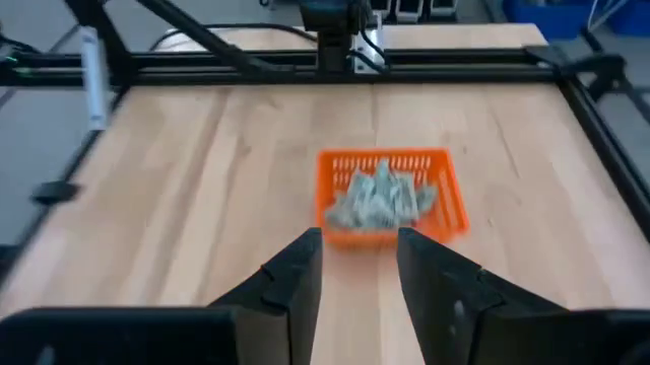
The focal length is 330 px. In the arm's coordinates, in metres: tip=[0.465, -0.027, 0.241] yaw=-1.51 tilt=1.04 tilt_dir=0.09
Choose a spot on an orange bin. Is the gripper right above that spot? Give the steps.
Orange bin: at (330, 178)
Where the gripper would land: below the picture
Error right in the picture ~ -0.019 m
Error up in the picture ~ 0.205 m
Picture right, in the arm's axes = (cos(yaw), sin(yaw)) = (cos(-1.51), sin(-1.51)) = (0.061, -0.998)
Picture up, in the arm's axes = (-sin(yaw), cos(yaw)) = (0.998, 0.061)
Move = error right * picture right + error up * picture up = -0.019 * (0.061, -0.998) + 0.205 * (0.998, 0.061) = (0.203, 0.031) m
Target = tip + move = (0.465, -0.027) + (0.203, 0.031) = (0.668, 0.004) m
Distance to move = sqrt(0.203**2 + 0.031**2) = 0.205 m
Lined up (within 0.02 m)? 0.205 >= 0.02, so no
